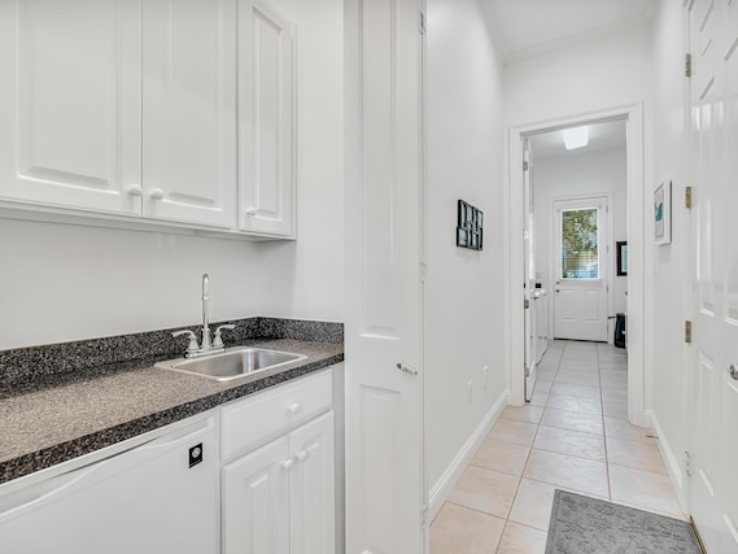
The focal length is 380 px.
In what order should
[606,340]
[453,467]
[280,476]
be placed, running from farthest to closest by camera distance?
[606,340]
[453,467]
[280,476]

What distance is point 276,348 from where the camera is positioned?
175 centimetres

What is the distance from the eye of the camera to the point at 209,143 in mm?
1523

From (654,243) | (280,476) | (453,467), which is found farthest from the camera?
(654,243)

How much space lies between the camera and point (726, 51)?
52.6 inches

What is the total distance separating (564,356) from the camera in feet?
17.5

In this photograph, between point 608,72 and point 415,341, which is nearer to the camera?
point 415,341

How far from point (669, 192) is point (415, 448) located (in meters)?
2.11

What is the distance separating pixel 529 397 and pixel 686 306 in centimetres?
193

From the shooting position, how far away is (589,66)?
3125 millimetres

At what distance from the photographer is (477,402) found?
2.65m

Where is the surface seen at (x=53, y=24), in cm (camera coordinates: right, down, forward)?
(-90, -72, 107)

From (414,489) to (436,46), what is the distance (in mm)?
2116

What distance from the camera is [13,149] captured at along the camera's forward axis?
3.28 ft

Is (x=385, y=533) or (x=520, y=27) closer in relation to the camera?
(x=385, y=533)

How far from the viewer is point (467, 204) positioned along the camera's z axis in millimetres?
2390

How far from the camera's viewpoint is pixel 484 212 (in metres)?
2.84

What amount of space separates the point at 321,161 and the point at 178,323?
1.03 meters

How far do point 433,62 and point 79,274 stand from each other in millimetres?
1880

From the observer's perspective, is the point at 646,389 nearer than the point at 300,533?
No

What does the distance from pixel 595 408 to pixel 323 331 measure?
2.75 m

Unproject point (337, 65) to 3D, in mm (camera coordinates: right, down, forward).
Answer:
(-156, -1059, 1888)

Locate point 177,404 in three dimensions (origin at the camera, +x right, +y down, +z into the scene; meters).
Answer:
(-0.51, 0.33, 0.99)
